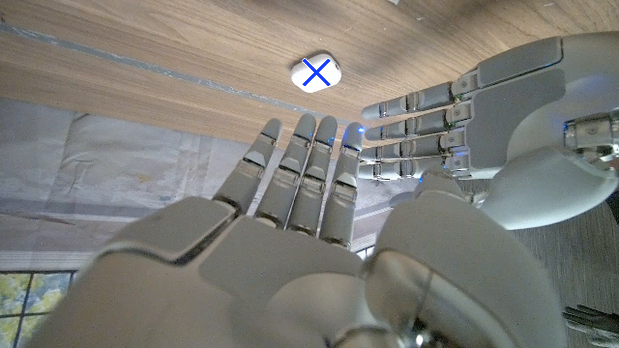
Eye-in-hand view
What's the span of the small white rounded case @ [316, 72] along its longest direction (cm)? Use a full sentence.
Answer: The longest measurement of the small white rounded case @ [316, 72] is around 6.1 centimetres.
